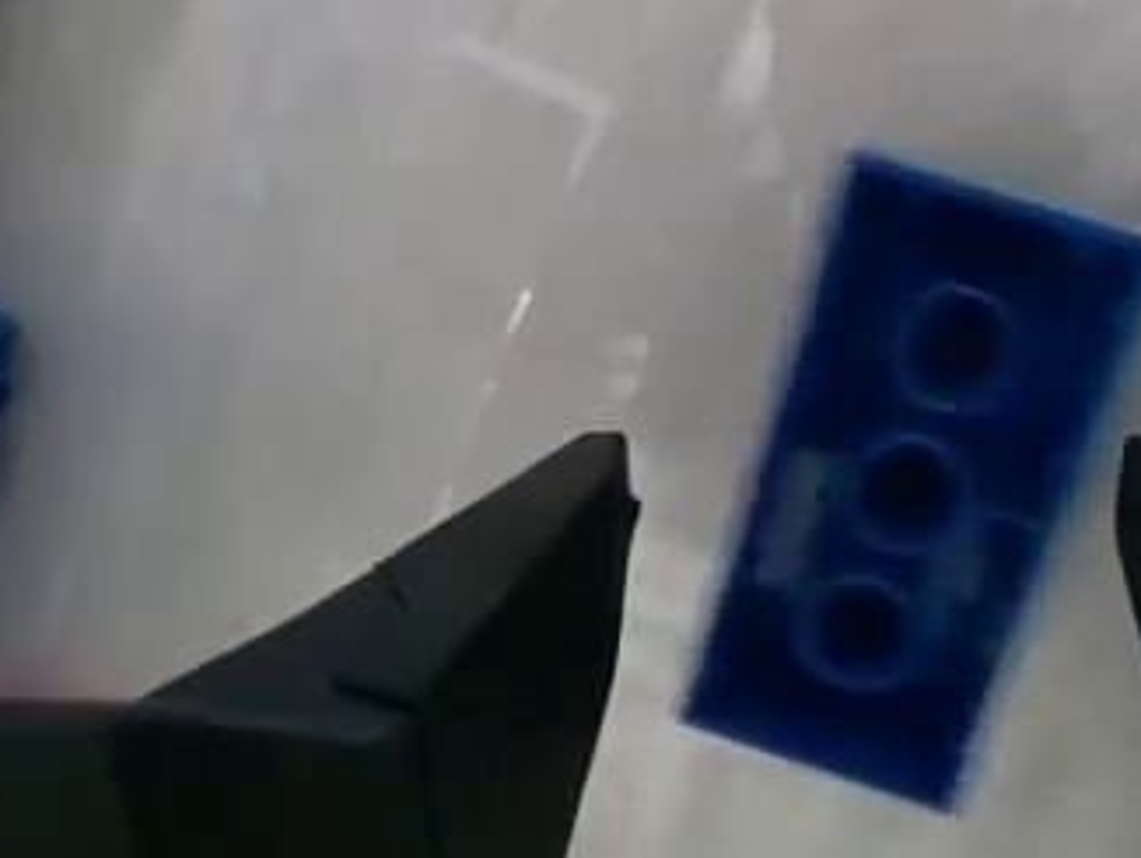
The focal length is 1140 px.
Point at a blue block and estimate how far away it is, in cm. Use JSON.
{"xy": [985, 292], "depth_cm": 11.2}
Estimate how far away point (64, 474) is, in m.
0.159
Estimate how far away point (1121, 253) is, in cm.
11.1
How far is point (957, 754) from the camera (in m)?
0.123
